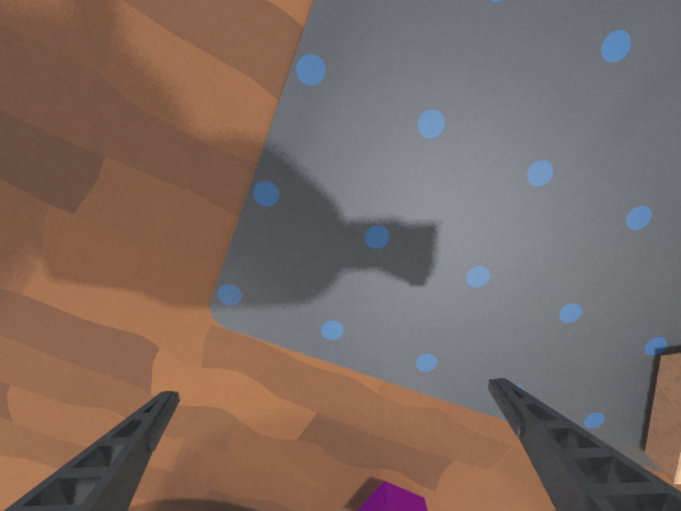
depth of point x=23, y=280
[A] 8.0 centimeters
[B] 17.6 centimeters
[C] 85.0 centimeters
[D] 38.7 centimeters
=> B
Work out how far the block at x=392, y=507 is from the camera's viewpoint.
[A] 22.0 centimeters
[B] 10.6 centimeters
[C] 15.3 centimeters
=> A
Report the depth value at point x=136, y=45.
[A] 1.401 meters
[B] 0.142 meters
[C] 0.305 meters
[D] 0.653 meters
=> B
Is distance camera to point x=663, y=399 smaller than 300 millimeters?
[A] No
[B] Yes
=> B
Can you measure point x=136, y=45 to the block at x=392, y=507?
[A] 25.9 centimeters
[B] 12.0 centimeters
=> A
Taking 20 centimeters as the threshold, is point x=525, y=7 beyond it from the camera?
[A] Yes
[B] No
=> B
